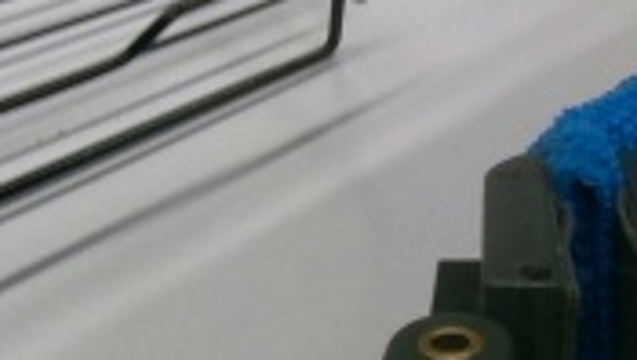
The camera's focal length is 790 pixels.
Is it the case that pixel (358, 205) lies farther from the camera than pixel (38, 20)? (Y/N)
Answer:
N
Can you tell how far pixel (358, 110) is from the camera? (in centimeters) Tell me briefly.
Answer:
Estimated at 25.6 cm.
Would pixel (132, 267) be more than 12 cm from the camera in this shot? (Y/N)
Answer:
Y
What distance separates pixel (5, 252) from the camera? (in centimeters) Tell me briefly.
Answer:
About 22.1 cm.
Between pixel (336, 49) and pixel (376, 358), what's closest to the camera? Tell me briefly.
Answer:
Pixel (376, 358) is the nearer one.
